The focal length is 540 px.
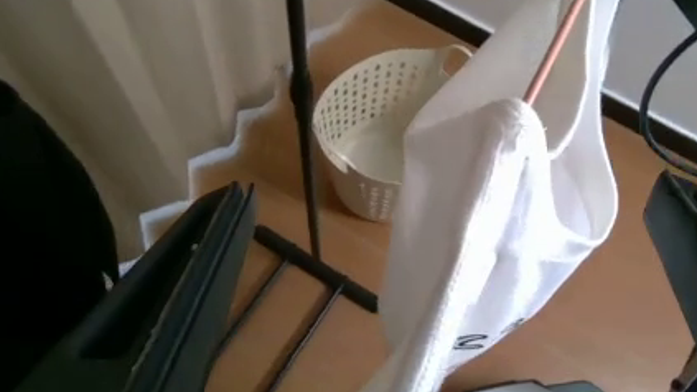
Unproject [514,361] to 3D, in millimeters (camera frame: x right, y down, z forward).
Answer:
(443, 441, 1366)

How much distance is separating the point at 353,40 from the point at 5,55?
111.3cm

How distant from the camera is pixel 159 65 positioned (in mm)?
1197

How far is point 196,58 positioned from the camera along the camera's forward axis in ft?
4.214

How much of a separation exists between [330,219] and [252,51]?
0.497m

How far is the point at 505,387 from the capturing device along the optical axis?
1112mm

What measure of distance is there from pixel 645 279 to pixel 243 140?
126.1cm

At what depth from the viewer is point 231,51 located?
137.9 cm

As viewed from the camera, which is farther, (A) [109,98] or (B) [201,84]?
(B) [201,84]

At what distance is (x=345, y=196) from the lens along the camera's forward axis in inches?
58.40

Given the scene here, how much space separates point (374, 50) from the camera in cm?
178.0

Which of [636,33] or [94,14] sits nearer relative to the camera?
[94,14]

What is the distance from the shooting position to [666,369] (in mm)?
1343

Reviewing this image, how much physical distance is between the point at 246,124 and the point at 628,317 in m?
1.249

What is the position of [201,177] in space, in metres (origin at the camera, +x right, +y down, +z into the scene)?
(-0.416, -0.053, 1.608)

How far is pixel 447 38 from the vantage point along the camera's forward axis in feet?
5.896

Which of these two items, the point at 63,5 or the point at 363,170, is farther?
the point at 363,170

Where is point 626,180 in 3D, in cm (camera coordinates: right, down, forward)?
(87.6, -5.1, 159.7)

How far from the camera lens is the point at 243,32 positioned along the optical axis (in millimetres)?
1366

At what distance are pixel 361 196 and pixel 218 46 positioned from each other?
1.628 feet

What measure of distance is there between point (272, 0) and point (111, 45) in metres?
0.504
